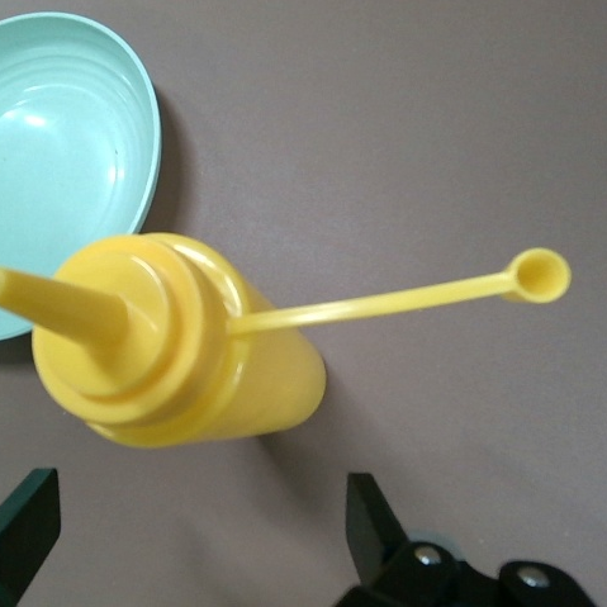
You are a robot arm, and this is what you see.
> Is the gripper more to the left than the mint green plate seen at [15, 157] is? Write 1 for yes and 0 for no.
0
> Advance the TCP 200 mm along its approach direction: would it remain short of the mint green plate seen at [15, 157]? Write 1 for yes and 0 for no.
0
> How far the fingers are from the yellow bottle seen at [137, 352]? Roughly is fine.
9 cm.
